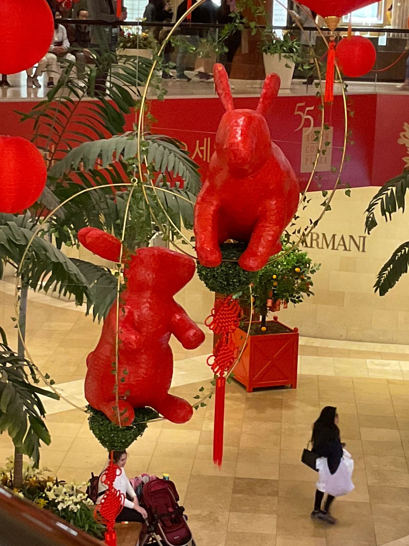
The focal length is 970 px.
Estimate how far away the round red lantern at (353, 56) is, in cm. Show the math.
Endpoints: (354, 35), (354, 77)
True size ≈ 29.7 cm
Size in pixels = 77 - 35 = 42 px
Depth = focal length × true size / size in pixels = 970 × 29.7 / 42 = 685.9 cm
